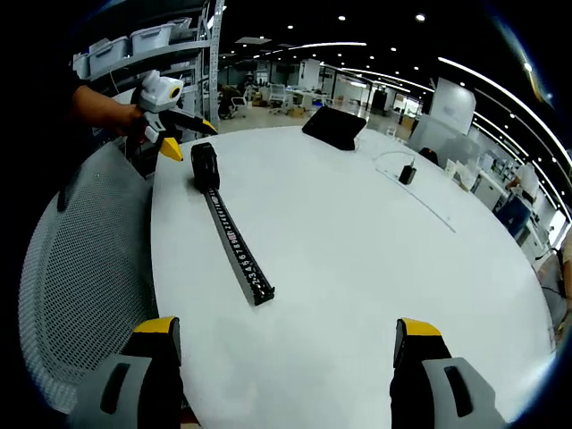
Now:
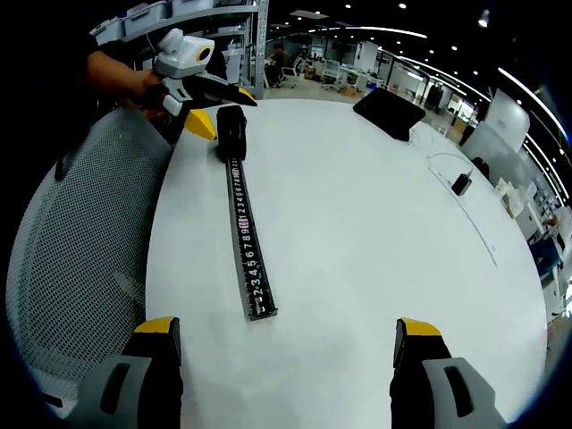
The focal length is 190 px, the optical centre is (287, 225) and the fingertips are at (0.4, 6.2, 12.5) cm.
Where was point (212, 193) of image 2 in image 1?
[198, 219]
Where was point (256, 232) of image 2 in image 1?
[244, 241]
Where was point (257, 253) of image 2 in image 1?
[249, 255]
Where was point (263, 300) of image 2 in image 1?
[261, 286]
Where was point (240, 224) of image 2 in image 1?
[229, 237]
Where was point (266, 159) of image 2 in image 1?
[237, 186]
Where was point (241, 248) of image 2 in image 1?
[235, 253]
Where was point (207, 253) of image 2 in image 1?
[206, 264]
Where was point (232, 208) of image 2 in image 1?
[220, 226]
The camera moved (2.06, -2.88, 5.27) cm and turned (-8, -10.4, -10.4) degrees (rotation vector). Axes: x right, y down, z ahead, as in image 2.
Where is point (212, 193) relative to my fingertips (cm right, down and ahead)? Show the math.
Match in image 1: (198, 219)
Lens distortion: too large to triangulate
Estimated depth ~ 24.5 cm
Right of the camera ~ -10.4 cm
Down from the camera ~ -4.5 cm
From the fingertips = (right, down, depth) - fingertips = (-10.4, -4.5, 24.5) - (0.4, 6.2, 12.5) = (-10.8, -10.7, 12.0) cm
Between the fingers? no
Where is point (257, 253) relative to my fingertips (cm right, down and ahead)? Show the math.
Match in image 1: (249, 255)
Lens distortion: small
Corrected for the turn = (249, 255) rotated by (8, 10.4, 10.4) degrees = (282, 224)
Shift in y = 224 - 253 = -29 px
Pixels from centre = 224 - 225 = -1 px
Depth = (focal length * move down - pixels from centre * move ahead) / shift = (190 * (-2.88) - (-1) * 5.27) / (-29) = (-547.2 - (-5.27)) / (-29) = -541.93 / (-29) = 18.7 cm
Right of the camera = (x - centre x) * depth / focal length = (257 - 287) * 18.7 / 190 = -3.0 cm
Down from the camera = (y - centre y) * depth / focal length = (253 - 225) * 18.7 / 190 = 2.8 cm
From the fingertips = (right, down, depth) - fingertips = (-3.0, 2.8, 18.7) - (0.4, 6.2, 12.5) = (-3.4, -3.4, 6.2) cm
Between the fingers? no
